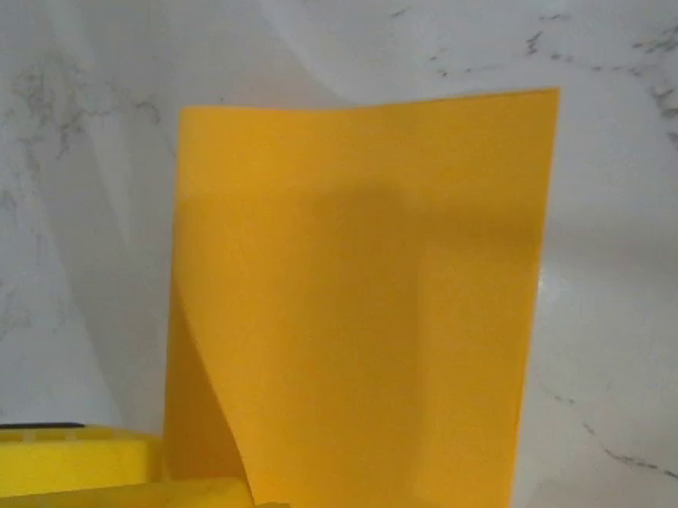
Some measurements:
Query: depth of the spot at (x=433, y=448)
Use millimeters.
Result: 114 mm
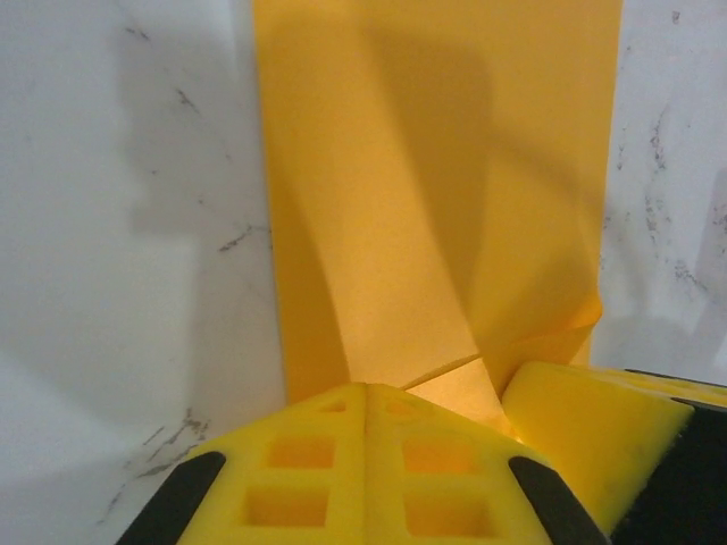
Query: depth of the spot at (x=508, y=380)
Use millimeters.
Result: 118 mm
